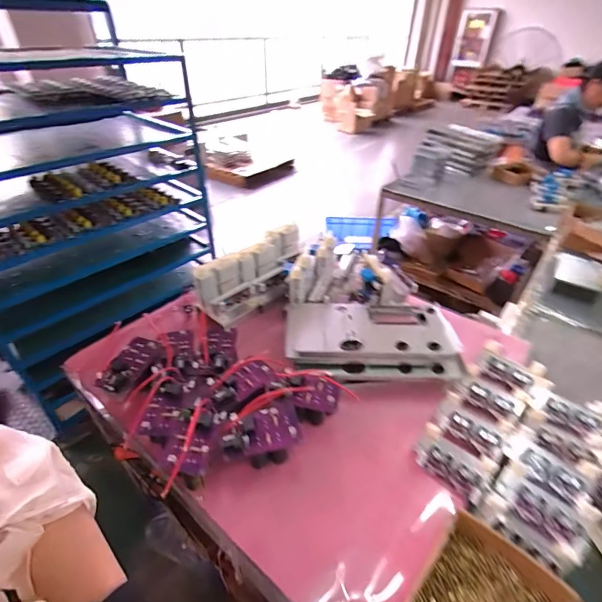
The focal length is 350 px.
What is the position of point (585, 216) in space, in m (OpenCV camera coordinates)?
(1.129, -0.337, 1.402)

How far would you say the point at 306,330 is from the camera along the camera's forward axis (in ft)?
2.582

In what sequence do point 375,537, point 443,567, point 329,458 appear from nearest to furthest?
1. point 443,567
2. point 375,537
3. point 329,458

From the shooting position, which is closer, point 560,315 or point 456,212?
point 560,315

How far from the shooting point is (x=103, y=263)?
132.0cm

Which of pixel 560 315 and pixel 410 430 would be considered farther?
pixel 560 315

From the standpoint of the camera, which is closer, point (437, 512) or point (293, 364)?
point (437, 512)

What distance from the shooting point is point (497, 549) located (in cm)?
51.9

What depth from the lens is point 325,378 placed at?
0.707 m

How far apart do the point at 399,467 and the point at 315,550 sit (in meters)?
0.208

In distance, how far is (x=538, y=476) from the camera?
588mm

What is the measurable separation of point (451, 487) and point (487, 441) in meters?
0.114

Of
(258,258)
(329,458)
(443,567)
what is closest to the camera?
(443,567)

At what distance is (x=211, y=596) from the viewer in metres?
1.052

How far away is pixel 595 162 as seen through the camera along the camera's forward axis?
2.027 meters

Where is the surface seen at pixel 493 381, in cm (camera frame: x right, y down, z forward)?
(43.2, 18.1, 79.2)

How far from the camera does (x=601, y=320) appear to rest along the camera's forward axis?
998mm

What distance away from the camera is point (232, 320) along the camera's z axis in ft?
3.057

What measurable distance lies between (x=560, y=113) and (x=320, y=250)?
205.7 centimetres

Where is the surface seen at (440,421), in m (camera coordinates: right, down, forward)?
(0.270, 0.233, 0.682)

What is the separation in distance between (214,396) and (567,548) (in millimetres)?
595

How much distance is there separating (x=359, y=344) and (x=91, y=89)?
4.464 feet

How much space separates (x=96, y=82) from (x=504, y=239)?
2.291 m
